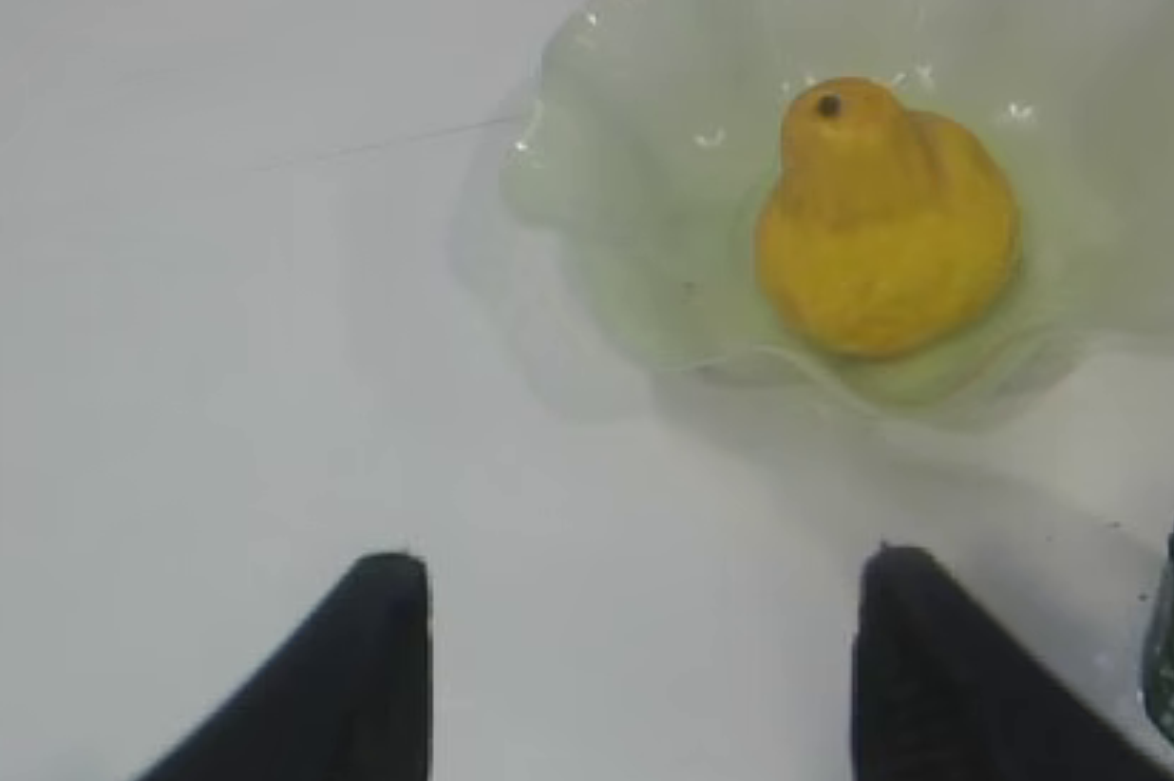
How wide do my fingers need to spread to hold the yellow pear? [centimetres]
Approximately 7.1 centimetres.
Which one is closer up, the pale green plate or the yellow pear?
The yellow pear.
